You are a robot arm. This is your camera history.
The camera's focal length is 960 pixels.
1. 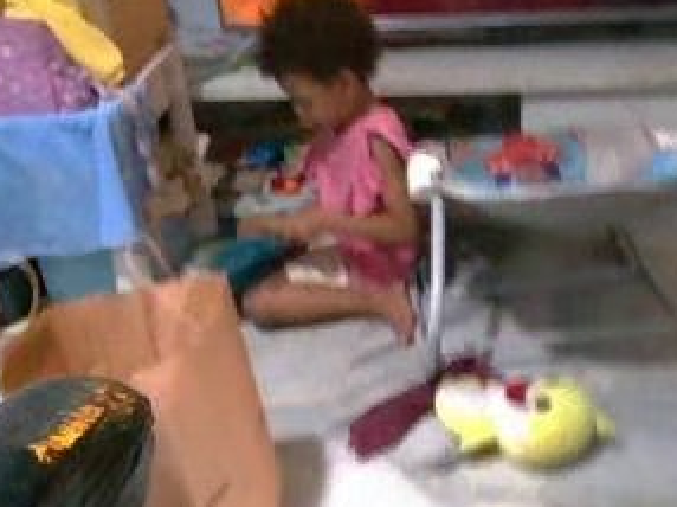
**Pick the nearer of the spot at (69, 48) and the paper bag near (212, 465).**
The paper bag near (212, 465)

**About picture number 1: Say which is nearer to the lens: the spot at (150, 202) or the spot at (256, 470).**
The spot at (256, 470)

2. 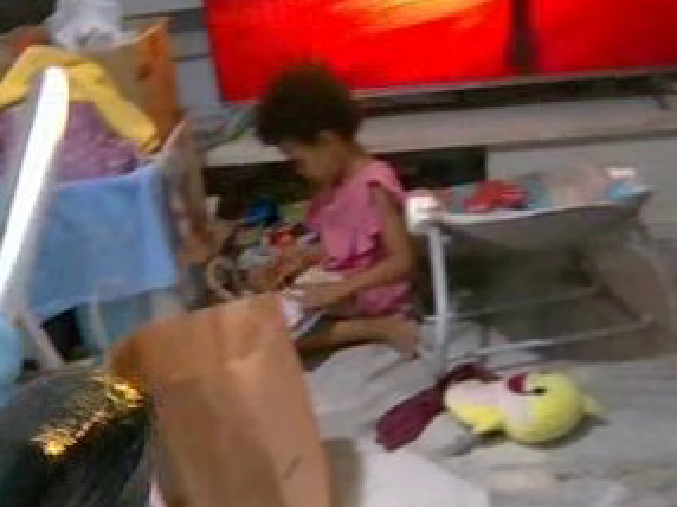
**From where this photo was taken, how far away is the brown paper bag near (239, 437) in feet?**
Approx. 3.8 ft

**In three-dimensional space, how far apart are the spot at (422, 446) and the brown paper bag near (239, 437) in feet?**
Approx. 1.5 ft

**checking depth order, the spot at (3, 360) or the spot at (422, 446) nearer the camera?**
The spot at (3, 360)

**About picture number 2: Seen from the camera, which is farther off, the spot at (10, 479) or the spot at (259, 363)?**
The spot at (259, 363)

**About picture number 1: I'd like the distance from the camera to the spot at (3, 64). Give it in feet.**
Approx. 5.0 ft

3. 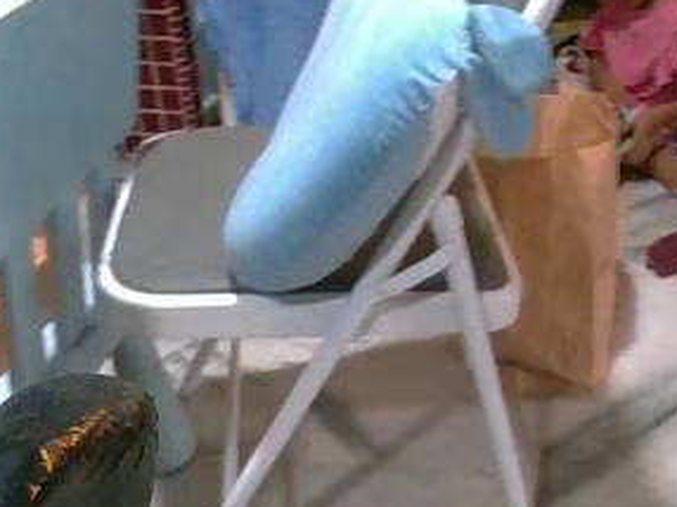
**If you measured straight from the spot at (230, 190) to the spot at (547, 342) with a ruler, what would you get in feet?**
Approx. 1.7 ft

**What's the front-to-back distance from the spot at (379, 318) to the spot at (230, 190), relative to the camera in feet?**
Approx. 0.5 ft

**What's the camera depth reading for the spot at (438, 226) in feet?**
Approx. 2.5 ft

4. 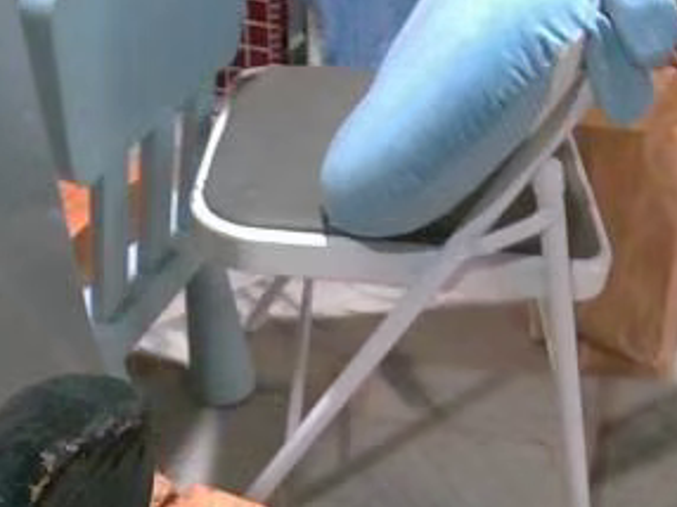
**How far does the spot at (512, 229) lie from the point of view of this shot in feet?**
Approx. 2.6 ft

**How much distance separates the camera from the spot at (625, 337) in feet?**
Approx. 4.2 ft

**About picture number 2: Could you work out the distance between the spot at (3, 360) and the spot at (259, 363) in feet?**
Approx. 1.7 ft

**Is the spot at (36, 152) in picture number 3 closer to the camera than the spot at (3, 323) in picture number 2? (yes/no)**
No

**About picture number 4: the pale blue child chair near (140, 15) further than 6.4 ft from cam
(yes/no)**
No

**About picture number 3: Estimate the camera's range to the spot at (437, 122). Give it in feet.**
Approx. 2.3 ft

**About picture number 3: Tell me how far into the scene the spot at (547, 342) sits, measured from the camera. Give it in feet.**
Approx. 4.2 ft

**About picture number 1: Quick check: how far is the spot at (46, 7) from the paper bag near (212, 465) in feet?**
Approx. 2.8 ft

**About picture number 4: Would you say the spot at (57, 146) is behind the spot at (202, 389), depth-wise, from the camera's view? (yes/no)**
No

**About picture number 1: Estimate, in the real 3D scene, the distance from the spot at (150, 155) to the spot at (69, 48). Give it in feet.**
Approx. 0.6 ft

